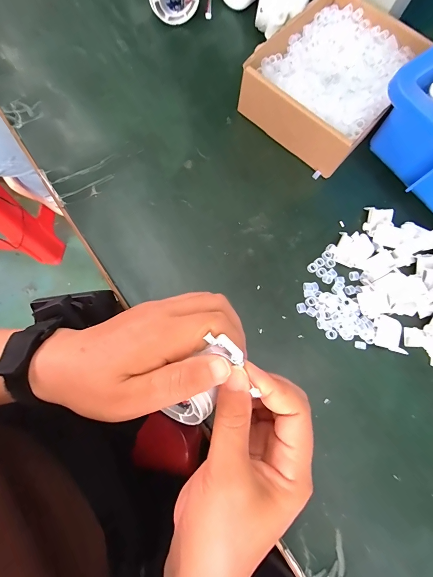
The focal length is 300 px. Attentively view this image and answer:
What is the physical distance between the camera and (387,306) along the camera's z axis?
27.9cm

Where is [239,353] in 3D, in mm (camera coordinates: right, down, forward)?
(14, 40, 189)

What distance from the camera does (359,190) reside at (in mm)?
317

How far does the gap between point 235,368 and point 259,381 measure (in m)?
0.017

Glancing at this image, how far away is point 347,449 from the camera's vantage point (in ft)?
0.856

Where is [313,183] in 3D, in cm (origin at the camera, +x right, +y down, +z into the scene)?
(10.4, -11.4, 31.7)

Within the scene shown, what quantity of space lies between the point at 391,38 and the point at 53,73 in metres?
0.379

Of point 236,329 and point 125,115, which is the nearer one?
point 236,329

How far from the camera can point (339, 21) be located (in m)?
0.319

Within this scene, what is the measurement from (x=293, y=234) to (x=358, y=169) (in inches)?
4.26

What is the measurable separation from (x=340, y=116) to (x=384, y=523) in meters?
0.360

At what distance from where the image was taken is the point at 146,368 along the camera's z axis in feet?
0.582

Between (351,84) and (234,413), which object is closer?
(234,413)

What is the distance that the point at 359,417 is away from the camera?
267mm

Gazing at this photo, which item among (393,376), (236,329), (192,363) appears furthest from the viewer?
(393,376)

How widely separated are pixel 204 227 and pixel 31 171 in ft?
1.489

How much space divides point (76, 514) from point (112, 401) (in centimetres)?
21.0

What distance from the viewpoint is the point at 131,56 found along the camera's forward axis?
0.350 m

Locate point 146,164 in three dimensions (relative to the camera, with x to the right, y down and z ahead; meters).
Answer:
(-0.073, -0.130, 0.303)

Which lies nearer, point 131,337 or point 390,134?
point 131,337

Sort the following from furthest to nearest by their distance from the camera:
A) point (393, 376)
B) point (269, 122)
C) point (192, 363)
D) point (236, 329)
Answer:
point (269, 122), point (393, 376), point (236, 329), point (192, 363)

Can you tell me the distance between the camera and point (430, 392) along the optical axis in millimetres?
277

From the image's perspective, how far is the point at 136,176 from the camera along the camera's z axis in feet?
0.974
